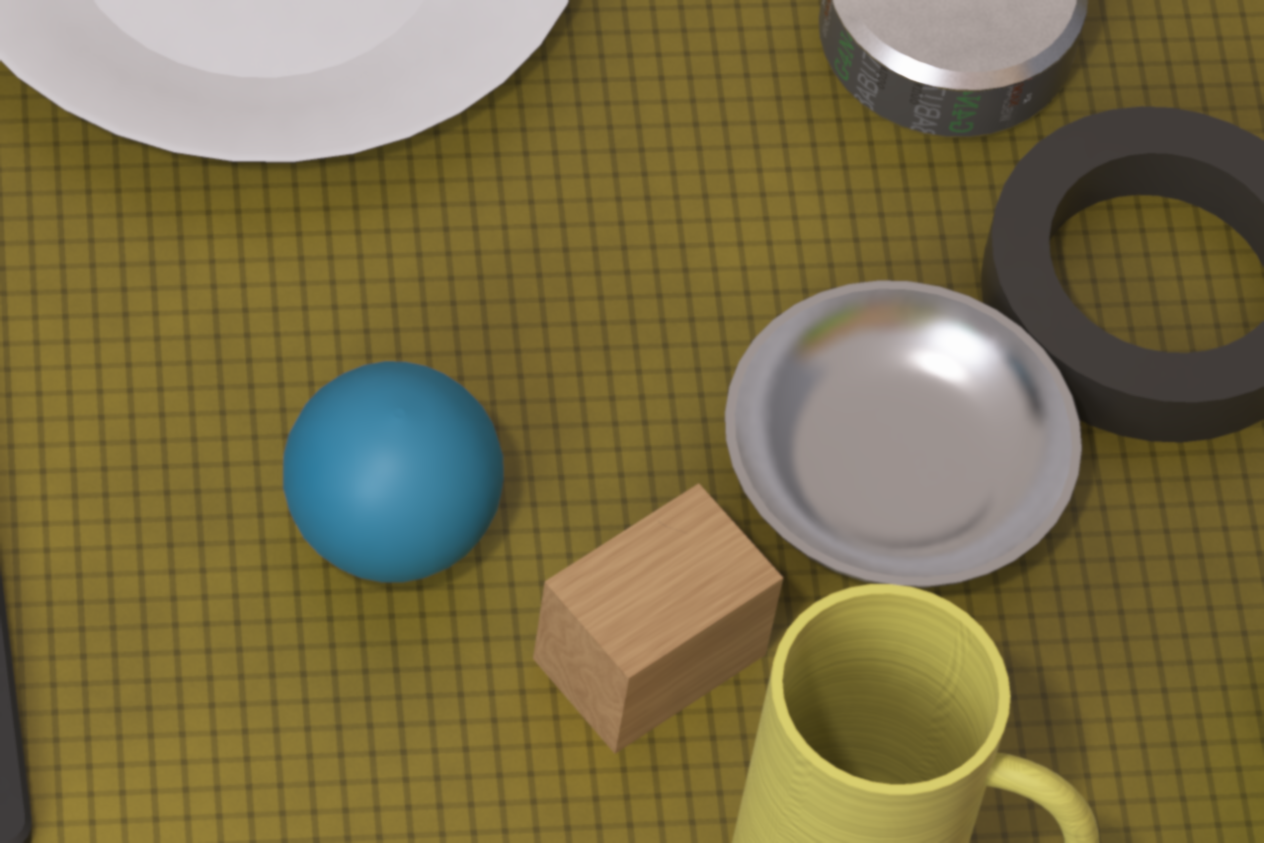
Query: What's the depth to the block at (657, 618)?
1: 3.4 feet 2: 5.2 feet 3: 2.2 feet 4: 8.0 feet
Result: 2: 5.2 feet
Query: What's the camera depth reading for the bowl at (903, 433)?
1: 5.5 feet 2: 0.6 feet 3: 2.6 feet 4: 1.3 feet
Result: 1: 5.5 feet
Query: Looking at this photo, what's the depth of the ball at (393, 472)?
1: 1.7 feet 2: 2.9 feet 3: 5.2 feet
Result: 3: 5.2 feet
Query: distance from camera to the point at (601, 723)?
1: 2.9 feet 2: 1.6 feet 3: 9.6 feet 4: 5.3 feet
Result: 4: 5.3 feet
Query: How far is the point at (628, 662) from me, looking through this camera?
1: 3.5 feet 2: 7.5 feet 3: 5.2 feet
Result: 3: 5.2 feet
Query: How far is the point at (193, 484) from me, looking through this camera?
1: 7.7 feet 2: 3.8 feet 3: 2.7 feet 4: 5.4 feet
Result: 4: 5.4 feet
